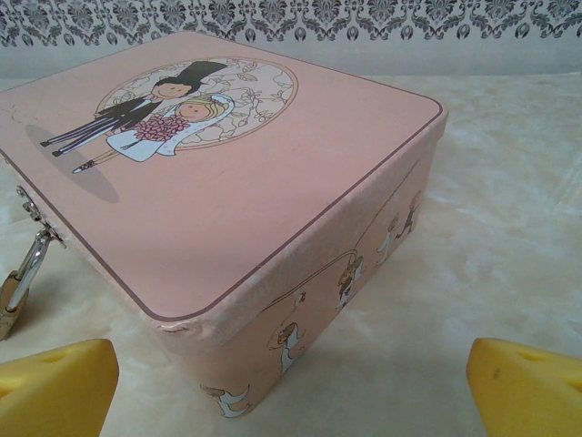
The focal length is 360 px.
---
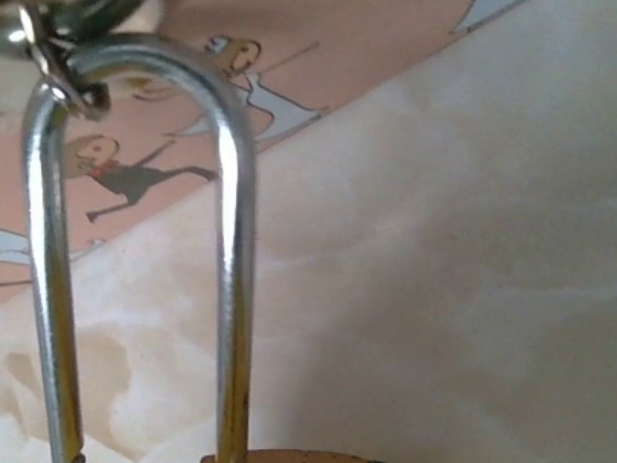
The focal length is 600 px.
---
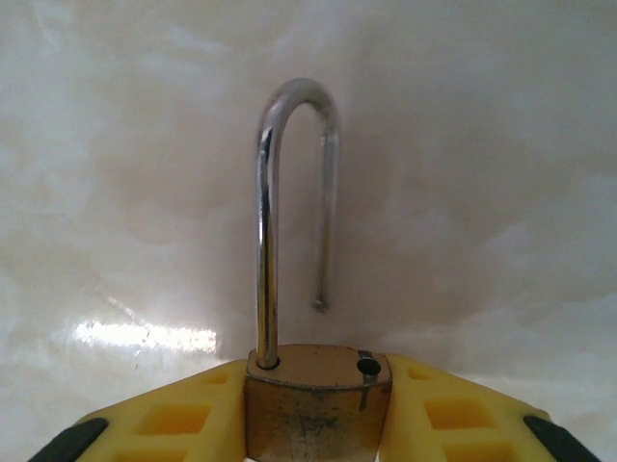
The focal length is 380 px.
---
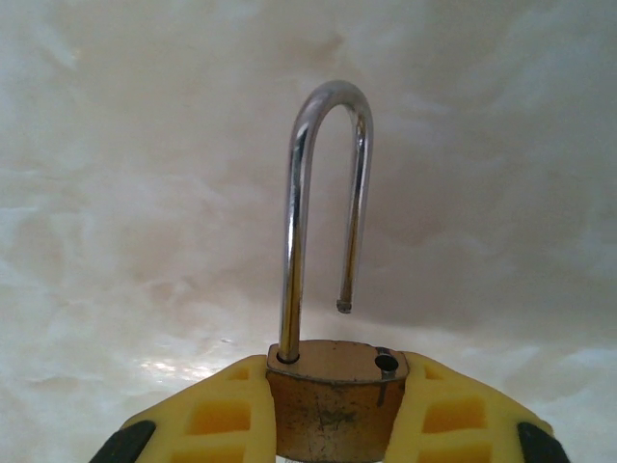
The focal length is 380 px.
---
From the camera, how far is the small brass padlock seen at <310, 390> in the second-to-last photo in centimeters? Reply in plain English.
About 7.5cm.
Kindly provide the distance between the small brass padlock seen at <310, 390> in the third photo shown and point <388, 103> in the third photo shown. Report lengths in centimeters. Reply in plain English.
I get 6.3cm.
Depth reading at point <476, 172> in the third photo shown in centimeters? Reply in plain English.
Maybe 8.5cm.
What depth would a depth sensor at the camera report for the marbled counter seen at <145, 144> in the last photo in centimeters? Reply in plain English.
Depth: 12.1cm.
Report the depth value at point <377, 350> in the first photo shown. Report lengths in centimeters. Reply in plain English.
I'd say 18.4cm.
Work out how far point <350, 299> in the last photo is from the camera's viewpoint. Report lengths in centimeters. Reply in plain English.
It's 11.7cm away.
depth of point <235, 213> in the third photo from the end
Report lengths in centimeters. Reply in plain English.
I'd estimate 7.0cm.
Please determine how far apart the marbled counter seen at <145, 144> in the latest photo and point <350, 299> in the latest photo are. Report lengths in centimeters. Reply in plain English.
I get 8.2cm.
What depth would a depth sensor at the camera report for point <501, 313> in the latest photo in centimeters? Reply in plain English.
I'd estimate 11.0cm.
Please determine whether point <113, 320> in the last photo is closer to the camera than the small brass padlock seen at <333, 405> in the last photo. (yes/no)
no
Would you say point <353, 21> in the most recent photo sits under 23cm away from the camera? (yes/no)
yes
